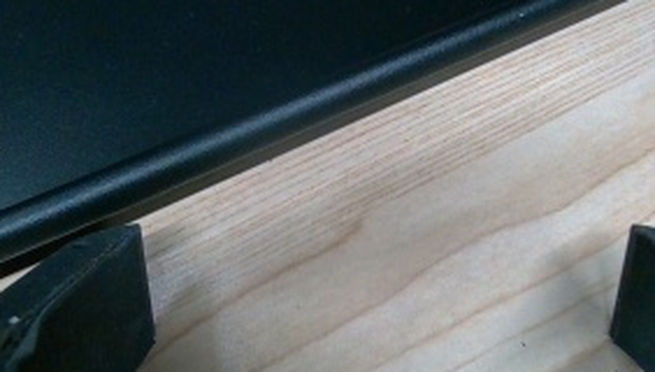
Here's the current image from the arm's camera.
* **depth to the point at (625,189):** 13.5 cm
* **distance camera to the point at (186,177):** 11.9 cm
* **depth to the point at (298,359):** 11.9 cm
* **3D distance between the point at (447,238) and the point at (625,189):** 5.1 cm
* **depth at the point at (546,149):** 14.0 cm
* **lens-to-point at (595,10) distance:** 15.4 cm
